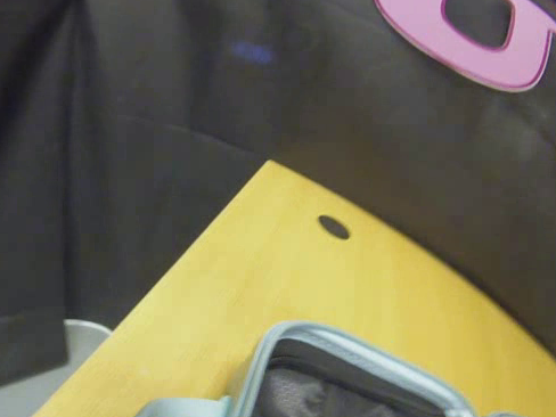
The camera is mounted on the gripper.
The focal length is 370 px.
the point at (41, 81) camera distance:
0.442 meters.
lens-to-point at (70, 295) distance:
0.696 meters.
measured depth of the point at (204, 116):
0.594 meters.
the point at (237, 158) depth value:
0.621 meters.
